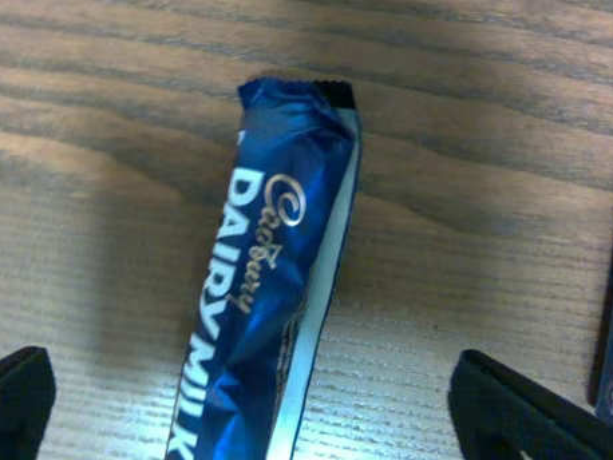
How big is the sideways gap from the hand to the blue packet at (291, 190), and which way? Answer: Roughly 1.1 cm to the right.
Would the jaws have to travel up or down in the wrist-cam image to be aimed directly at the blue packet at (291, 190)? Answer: Up, in its own frame.
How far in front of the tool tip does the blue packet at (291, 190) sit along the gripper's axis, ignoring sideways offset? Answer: Roughly 2.2 cm.
